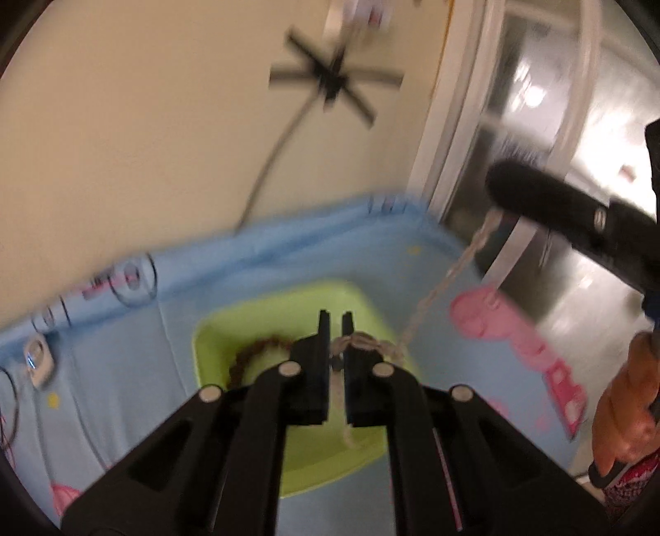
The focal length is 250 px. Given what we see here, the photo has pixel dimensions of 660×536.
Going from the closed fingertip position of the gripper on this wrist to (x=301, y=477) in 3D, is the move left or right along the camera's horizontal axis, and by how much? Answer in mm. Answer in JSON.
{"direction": "left", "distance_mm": 24}

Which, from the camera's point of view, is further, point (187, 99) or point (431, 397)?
point (187, 99)

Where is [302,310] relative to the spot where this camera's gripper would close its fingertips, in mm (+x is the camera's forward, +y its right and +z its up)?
(132, -32, -16)

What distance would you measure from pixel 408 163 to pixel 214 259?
0.418 meters

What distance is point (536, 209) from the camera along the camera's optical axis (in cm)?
6.8

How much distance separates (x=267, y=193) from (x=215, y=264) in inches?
4.79

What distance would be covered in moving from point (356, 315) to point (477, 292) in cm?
24.0

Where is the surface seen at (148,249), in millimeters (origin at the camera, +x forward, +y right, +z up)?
(270, -242, 16)

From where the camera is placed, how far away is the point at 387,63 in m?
0.303

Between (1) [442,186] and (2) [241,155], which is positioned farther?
(1) [442,186]

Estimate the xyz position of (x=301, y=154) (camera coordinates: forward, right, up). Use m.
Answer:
(0.335, -0.045, 0.151)

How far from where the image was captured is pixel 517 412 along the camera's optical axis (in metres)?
0.217

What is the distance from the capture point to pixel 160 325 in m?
0.246

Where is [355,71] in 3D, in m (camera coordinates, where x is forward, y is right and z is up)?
(0.288, 0.032, 0.271)

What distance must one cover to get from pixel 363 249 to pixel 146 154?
335 millimetres

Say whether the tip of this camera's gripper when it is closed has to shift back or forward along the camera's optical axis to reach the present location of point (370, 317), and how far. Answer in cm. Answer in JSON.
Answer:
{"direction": "forward", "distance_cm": 11.6}

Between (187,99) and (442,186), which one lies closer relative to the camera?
(187,99)

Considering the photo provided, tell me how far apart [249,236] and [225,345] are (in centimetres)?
15.9

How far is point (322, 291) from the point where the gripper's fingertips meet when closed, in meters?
0.134

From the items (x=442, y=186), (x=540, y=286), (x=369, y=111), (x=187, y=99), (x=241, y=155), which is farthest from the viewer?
(x=442, y=186)

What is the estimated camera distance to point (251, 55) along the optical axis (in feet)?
0.665

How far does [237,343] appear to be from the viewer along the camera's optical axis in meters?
0.238

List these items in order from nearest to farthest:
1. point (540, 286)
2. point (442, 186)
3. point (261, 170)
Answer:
1. point (261, 170)
2. point (540, 286)
3. point (442, 186)

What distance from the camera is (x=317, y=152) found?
0.348 metres

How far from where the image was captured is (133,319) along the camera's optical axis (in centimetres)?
23.9

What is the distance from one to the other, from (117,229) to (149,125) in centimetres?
13.0

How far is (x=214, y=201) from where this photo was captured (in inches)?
11.71
